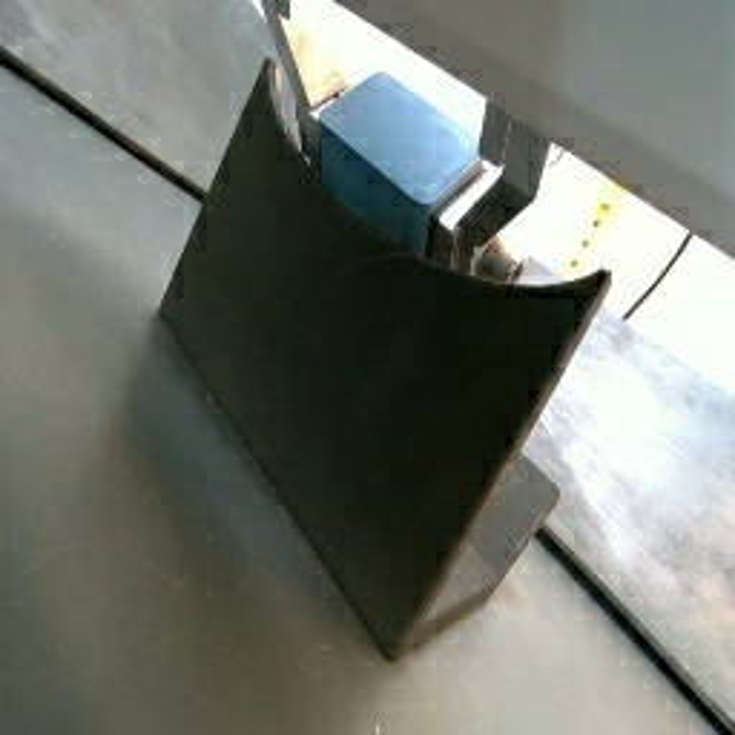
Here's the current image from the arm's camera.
<question>Need the camera-distance difference: the spot at (233,179) minus the spot at (357,561). Answer in a sentence.</question>
<answer>The gap is 4.3 centimetres.</answer>
<question>Work out how far the spot at (271,581) is from the camera's viewpoint. Answer in a sentence.</question>
<answer>It's 9.1 centimetres away.</answer>
<question>Estimate the true distance between the spot at (233,179) and the spot at (271,581). Answer in a sentence.</question>
<answer>I'd say 10.1 centimetres.</answer>
<question>Find the distance between the spot at (231,440) and the camera. Tell me briefly.</question>
<answer>Roughly 12.4 centimetres.</answer>
<question>What depth would a depth sensor at the camera report for the spot at (78,466)? Answer in a sentence.</question>
<answer>That's 7.9 centimetres.</answer>
